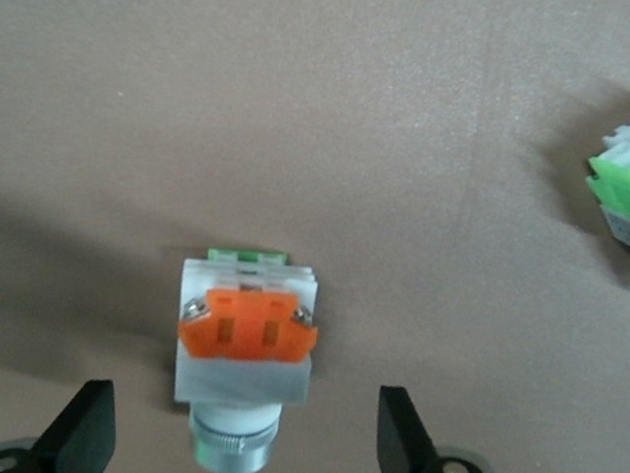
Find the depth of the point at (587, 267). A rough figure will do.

0.19 m

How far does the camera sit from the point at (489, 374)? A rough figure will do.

0.20 m

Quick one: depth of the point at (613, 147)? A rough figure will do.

0.16 m

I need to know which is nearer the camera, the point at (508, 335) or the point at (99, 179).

the point at (99, 179)

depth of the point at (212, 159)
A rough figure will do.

0.15 m

